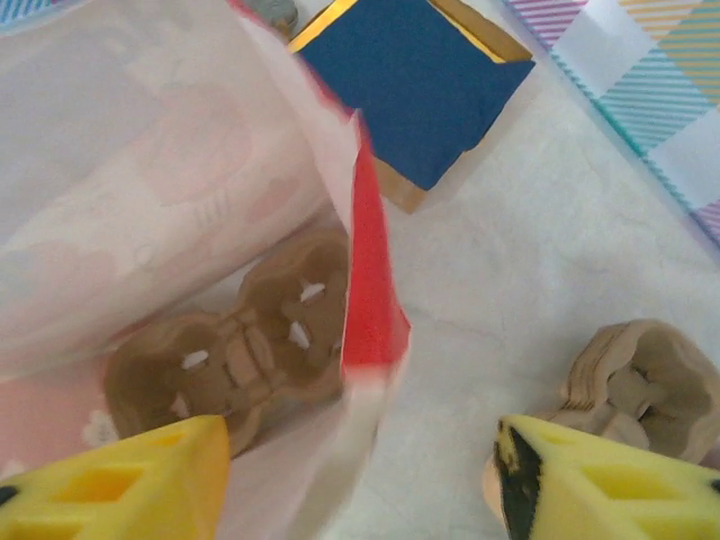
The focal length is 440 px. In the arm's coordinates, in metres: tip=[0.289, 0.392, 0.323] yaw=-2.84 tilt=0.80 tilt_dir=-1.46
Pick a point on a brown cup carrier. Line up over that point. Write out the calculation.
Brown cup carrier: pixel (641, 388)
Where the gripper would land: (292, 423)
Error right in the picture ~ 0.305 m
Error up in the picture ~ 0.027 m
Picture right, in the arm's axes = (cos(yaw), sin(yaw)) = (cos(-2.84), sin(-2.84)) = (-0.955, -0.297)
Picture up, in the arm's axes = (-sin(yaw), cos(yaw)) = (0.297, -0.955)
Move = error right * picture right + error up * picture up = 0.305 * (-0.955, -0.297) + 0.027 * (0.297, -0.955) = (-0.283, -0.116) m
Target = tip + move = (0.289, 0.392) + (-0.283, -0.116) = (0.006, 0.276) m
Length of the move = sqrt((-0.283)**2 + (-0.116)**2) = 0.306 m
Lined up before moving (within 0.02 m)? 0.306 >= 0.02, so no
